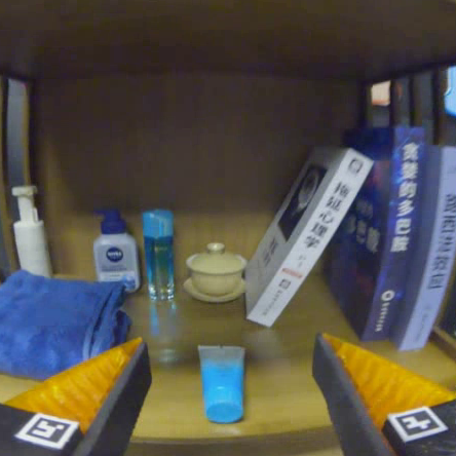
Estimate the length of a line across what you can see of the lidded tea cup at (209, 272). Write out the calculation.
True size ≈ 7.0 cm
Opposite edges: (188, 272), (243, 274)
Size in the image = sqrt((243 - 188)^2 + (274 - 272)^2) = 55 px
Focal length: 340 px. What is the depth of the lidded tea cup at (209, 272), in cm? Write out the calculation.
Depth = focal length * true size / size in the image = 340 * 7.0 / 55 = 43.3 cm
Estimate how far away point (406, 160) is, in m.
0.288
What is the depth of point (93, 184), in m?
0.480
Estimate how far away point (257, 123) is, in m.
0.489
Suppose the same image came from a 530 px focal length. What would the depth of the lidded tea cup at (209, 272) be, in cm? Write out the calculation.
Depth = focal length * true size / size in the image = 530 * 7.0 / 55 = 67.5 cm
